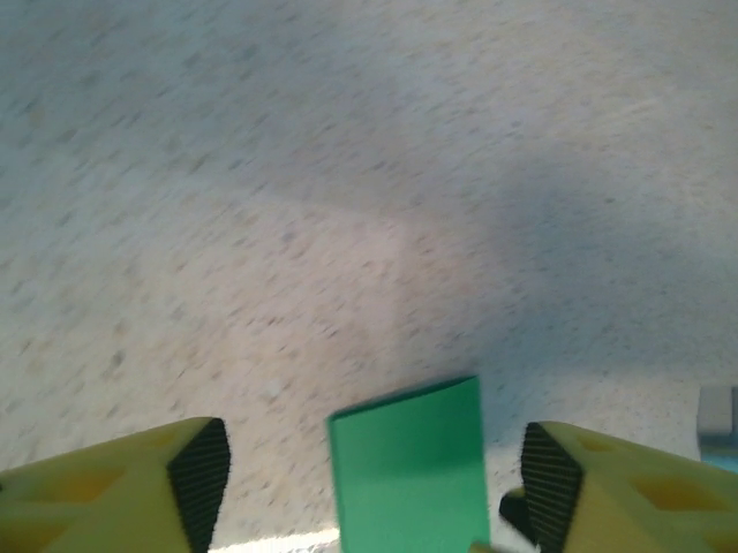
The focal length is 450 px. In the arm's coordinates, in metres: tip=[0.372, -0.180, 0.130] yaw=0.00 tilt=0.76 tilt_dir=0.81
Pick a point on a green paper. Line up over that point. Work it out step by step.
Green paper: pixel (406, 449)
Where the gripper would land: (227, 366)
Error right in the picture ≈ 0.093 m
Error up in the picture ≈ -0.051 m
Picture right, in the arm's axes = (cos(yaw), sin(yaw)) = (cos(0.00), sin(0.00)) = (1.000, 0.000)
Picture up, in the arm's axes = (-sin(yaw), cos(yaw)) = (0.000, 1.000)
Move = error right · picture right + error up · picture up = 0.093 · (1.000, 0.000) + (-0.051) · (0.000, 1.000) = (0.093, -0.051) m
New position = tip + move = (0.372, -0.180) + (0.093, -0.051) = (0.465, -0.231) m
Length of the move = √(0.093² + (-0.051)²) = 0.106 m
Lined up before the move (within 0.02 m)? 0.106 ≥ 0.02, so no
